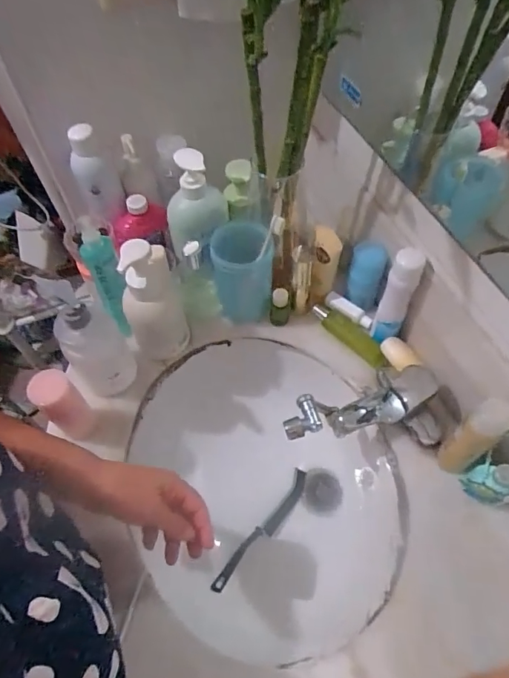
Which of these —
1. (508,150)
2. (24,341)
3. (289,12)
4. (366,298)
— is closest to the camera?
(289,12)

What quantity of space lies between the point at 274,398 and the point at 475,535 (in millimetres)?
350

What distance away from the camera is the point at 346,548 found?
668 mm

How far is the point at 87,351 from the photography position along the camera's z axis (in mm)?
558

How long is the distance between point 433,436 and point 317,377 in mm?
216

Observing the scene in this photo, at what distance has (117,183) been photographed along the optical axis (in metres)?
0.668

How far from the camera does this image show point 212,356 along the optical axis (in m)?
0.750

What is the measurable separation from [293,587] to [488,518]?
274mm

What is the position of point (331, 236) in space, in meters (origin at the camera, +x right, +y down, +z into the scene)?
(0.105, -0.140, 0.621)

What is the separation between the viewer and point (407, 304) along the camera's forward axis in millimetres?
600

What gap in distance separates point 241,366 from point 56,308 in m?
0.708

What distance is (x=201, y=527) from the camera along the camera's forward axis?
18.93 inches

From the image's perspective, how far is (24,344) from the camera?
1266 mm

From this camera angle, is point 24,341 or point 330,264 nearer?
point 330,264

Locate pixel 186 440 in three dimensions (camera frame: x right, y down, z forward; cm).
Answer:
(-11.2, 16.8, 74.9)

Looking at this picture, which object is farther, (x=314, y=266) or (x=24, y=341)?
(x=24, y=341)

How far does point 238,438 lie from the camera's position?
0.761 m

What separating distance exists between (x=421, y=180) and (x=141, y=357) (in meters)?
0.497

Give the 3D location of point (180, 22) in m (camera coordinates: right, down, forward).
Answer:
(-0.090, -0.387, 0.555)

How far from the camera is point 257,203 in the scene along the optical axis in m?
0.704

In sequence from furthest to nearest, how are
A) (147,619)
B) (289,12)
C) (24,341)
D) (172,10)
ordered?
(24,341) → (172,10) → (147,619) → (289,12)

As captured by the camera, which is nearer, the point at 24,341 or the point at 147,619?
the point at 147,619

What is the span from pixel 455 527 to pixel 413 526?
0.155 ft
